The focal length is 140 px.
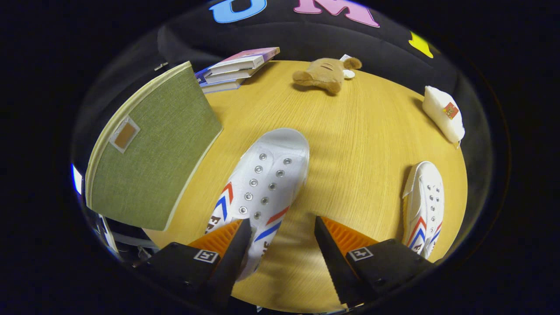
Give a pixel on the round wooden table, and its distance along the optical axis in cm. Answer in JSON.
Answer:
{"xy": [358, 144], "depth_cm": 22.1}

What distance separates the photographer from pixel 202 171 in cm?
22.4

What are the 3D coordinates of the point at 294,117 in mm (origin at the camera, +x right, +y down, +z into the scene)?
(20, -102, 268)

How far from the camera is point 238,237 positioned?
0.104m

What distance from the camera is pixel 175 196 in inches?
7.32

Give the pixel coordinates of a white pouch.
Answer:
(444, 113)

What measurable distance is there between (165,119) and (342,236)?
0.249 m

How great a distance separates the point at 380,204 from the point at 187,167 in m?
0.310

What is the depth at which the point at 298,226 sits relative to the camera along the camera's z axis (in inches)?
6.58

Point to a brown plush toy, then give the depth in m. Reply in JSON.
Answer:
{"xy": [326, 74], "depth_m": 0.269}

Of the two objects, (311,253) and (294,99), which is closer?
(311,253)

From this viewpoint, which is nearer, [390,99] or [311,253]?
[311,253]

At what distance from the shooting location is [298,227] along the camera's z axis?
0.166 meters

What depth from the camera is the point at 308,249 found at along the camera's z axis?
149mm

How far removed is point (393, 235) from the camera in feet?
0.444

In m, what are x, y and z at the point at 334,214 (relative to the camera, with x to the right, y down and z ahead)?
(0.065, 0.077, 0.170)

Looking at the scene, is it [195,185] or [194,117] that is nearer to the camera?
[194,117]

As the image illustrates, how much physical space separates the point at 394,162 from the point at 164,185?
37.7cm

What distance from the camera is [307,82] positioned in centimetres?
28.4

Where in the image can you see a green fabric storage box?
(153,153)

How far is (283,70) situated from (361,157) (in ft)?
1.413
